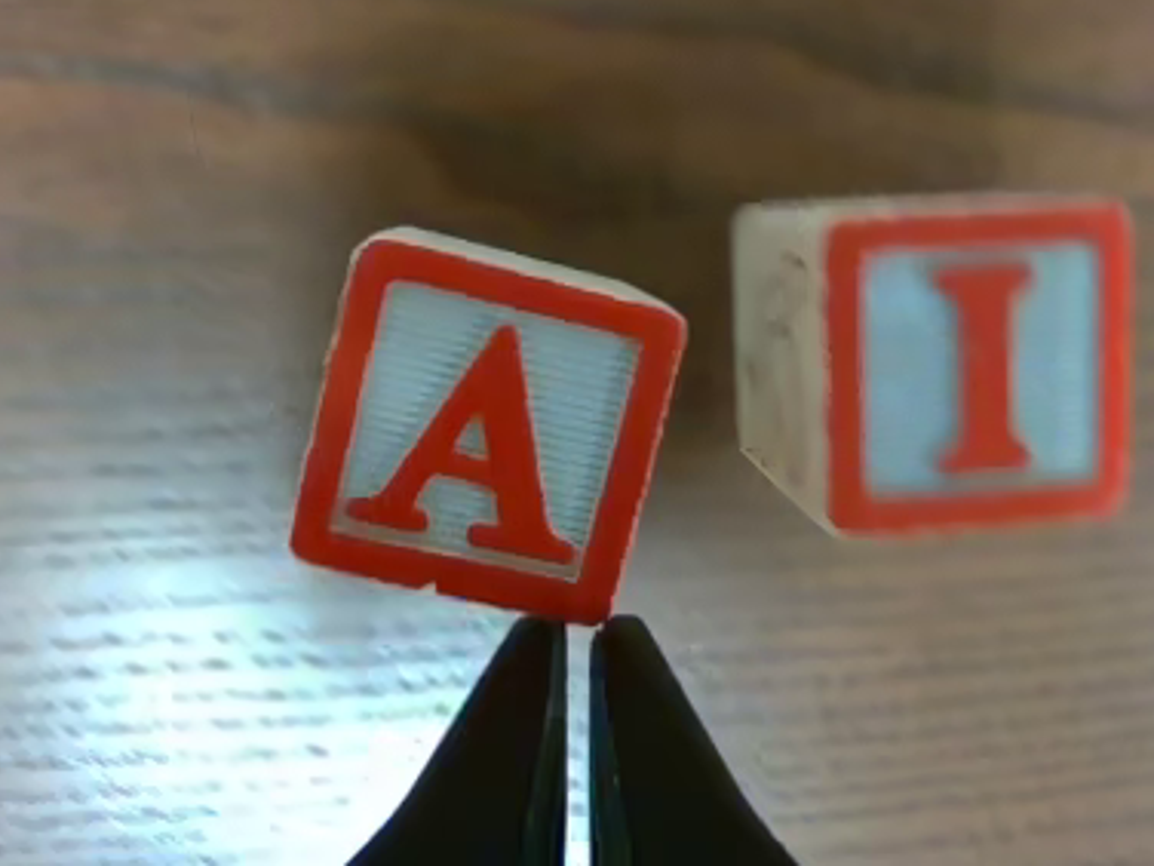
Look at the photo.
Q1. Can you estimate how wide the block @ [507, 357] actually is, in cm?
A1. around 2.8cm

